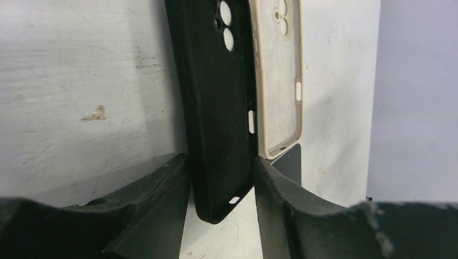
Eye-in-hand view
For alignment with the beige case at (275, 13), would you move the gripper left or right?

right

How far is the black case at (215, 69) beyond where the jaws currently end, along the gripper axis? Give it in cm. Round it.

4 cm

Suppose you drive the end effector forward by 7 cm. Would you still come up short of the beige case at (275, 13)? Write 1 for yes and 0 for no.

1

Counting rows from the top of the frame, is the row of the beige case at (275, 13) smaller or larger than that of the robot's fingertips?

smaller

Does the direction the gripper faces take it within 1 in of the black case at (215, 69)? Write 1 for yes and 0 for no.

0

